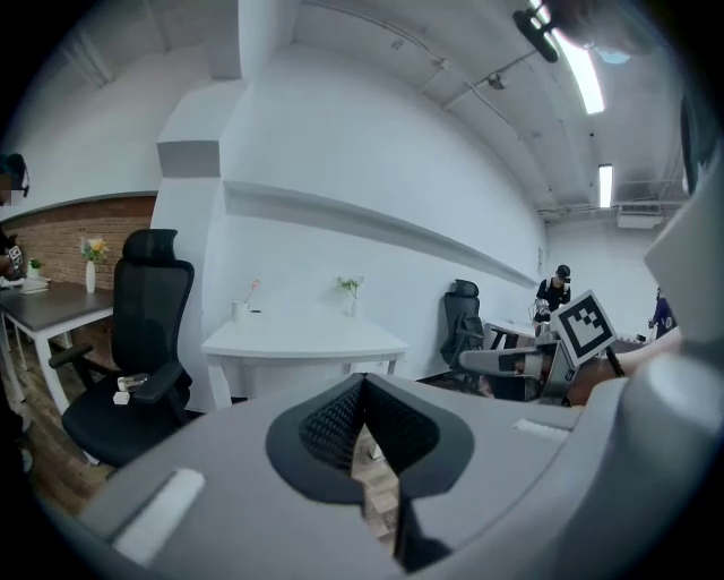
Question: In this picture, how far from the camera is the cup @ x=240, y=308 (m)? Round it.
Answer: Roughly 0.66 m

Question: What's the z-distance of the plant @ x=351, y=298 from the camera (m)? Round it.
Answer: Roughly 1.22 m

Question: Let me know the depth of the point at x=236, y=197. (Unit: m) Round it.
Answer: Roughly 0.85 m

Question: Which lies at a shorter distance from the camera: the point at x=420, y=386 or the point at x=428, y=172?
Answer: The point at x=420, y=386

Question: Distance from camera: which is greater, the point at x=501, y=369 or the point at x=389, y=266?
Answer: The point at x=389, y=266

